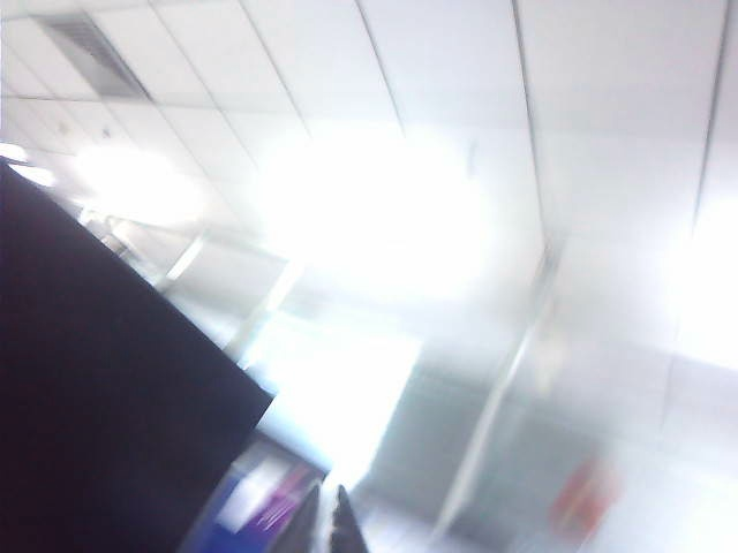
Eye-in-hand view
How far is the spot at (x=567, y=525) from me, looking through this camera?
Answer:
1.725 meters
